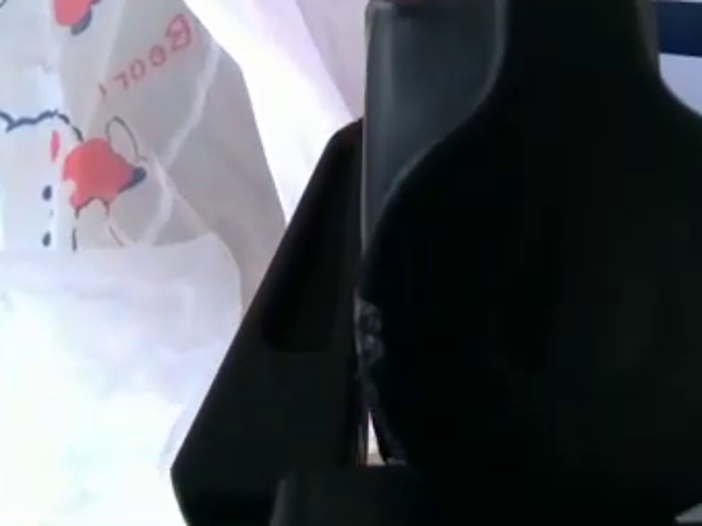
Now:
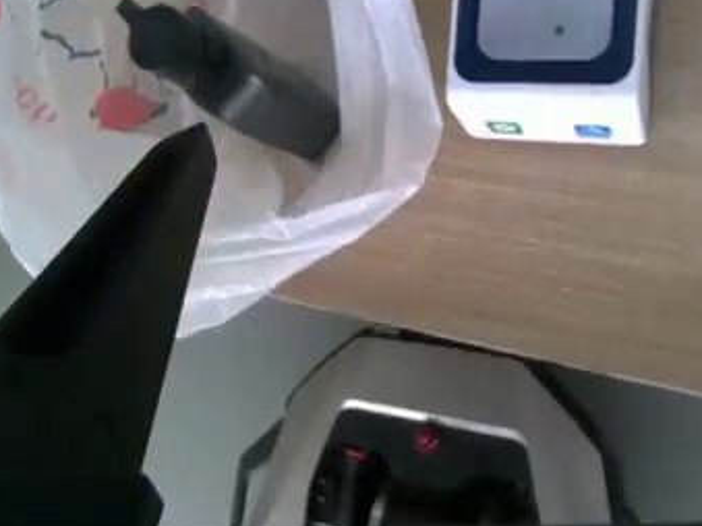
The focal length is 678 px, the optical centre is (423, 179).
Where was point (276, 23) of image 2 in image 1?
hidden
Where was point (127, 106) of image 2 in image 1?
[96, 170]
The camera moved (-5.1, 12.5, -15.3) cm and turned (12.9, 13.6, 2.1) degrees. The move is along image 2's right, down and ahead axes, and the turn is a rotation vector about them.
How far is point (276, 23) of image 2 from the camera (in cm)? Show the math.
Match in image 1: hidden, so can't triangulate
Estimated depth ≈ 44.5 cm
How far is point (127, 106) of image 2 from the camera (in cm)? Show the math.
Match in image 1: (96, 170)
Lens distortion: small
Corrected for the turn = (96, 170) rotated by (-12.9, -13.6, -2.1) degrees = (-144, 355)
Parallax in x = -144 − 127 = -271 px
Pixels from centre = -144 − 423 = -567 px
Depth = (focal length × move right − pixels from centre × move ahead) ÷ parallax = (678 × (-5.1) − (-567) × (-15.3)) ÷ (-271) = (-3457.8 − 8675.1) ÷ (-271) = -12132.9 ÷ (-271) = 44.8 cm
